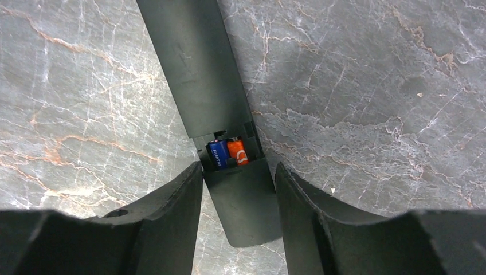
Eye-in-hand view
For the fingers to line up with the remote control seen at column 189, row 63, the hand should shift 2.5 cm to the left.
Depth-wise, along the approach, the remote control seen at column 189, row 63 lies in front of the fingers by 2.7 cm.
